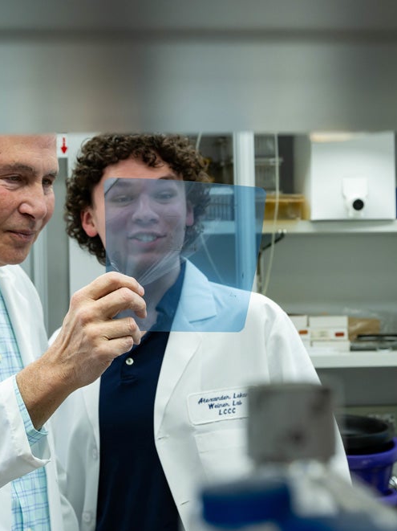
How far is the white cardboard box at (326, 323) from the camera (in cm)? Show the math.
Edges: (308, 322), (348, 322)
Actual size ≈ 14.5 cm
Apparent size = 348 - 308 = 40 px
Focal length ≈ 830 px
Depth = focal length × actual size / apparent size = 830 × 14.5 / 40 = 300.9 cm
